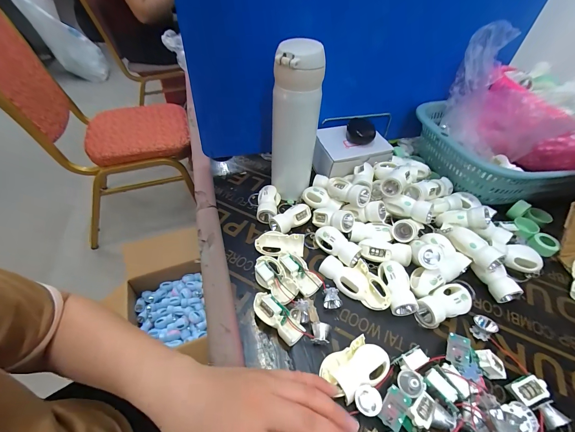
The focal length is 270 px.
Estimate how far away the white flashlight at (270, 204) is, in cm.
42.0
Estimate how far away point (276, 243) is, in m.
0.36
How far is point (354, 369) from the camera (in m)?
0.26
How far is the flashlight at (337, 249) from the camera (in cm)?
36.0
